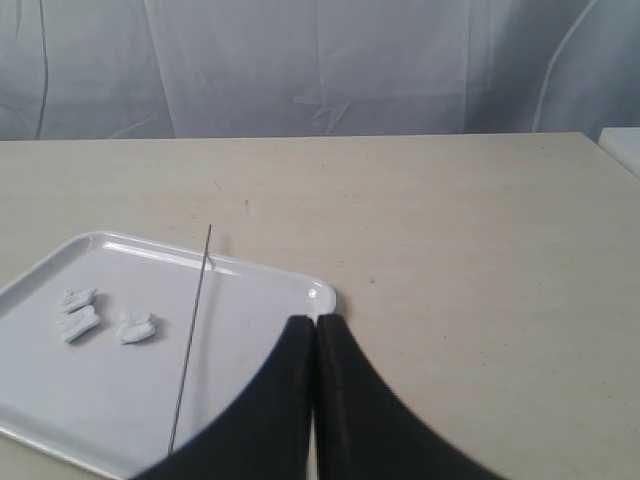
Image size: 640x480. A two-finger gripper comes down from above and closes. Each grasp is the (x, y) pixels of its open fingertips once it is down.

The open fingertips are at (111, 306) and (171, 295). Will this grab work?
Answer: No

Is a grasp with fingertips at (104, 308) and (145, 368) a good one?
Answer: No

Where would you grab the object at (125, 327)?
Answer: [[109, 339], [166, 321]]

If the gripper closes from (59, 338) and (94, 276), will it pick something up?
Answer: No

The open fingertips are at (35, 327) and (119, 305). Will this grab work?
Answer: Yes

